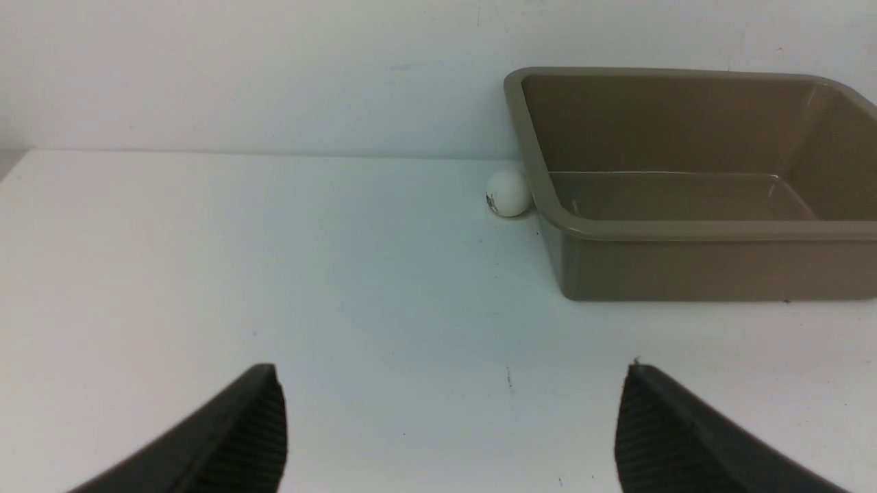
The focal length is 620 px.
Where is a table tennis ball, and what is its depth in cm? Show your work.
Pixel: (508, 193)
Edges: (497, 171), (516, 217)
Apparent span = sqrt((516 - 497)**2 + (217 - 171)**2) = 50 px
Actual span ~ 4.1 cm
Depth = focal length * actual span / apparent span = 620 * 4.1 / 50 = 50.8 cm
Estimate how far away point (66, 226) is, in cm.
48.6
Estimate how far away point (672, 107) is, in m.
0.552
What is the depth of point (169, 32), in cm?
50.3
